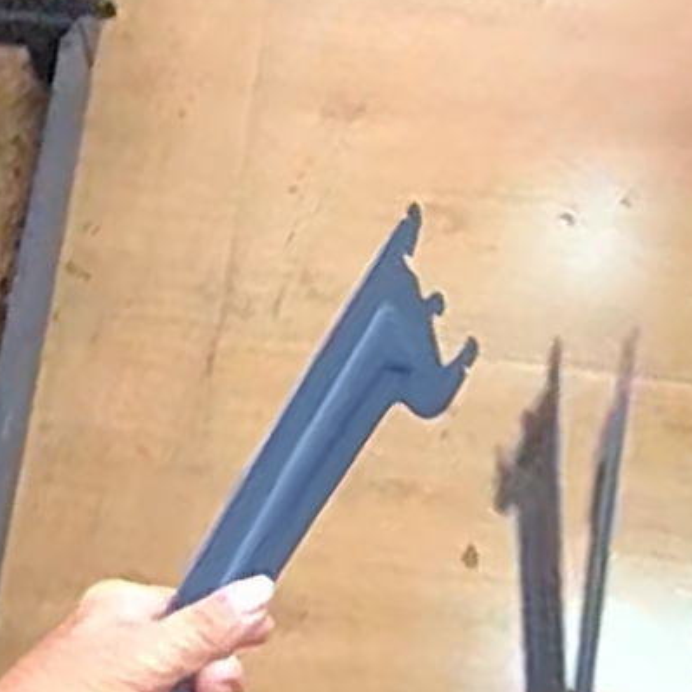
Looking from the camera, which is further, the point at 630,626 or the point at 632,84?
the point at 632,84

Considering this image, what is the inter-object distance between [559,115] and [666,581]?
0.52 m

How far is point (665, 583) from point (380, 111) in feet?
1.96

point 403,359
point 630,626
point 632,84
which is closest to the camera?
point 403,359

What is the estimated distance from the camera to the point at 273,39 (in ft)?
4.74

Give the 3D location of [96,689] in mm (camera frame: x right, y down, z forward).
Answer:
(-81, 111, 399)

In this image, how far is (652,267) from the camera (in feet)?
4.43

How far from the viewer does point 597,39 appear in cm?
142.3

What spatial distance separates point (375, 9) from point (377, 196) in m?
0.23

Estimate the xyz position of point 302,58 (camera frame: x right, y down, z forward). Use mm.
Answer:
(-50, -326, 1440)

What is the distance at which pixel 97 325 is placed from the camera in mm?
1314

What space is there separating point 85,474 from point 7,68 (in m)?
0.46

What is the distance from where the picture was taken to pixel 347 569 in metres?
1.25

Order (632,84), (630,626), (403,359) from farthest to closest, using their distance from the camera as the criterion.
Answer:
(632,84)
(630,626)
(403,359)

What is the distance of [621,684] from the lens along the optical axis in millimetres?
1257

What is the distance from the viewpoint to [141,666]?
0.41m

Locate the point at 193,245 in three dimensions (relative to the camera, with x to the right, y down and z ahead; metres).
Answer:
(-0.165, -0.108, 1.357)

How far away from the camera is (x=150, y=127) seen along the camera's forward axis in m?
1.41

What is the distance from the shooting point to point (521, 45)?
1.43 m

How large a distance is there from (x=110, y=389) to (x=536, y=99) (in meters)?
0.57

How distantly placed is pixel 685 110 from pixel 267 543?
3.413 ft
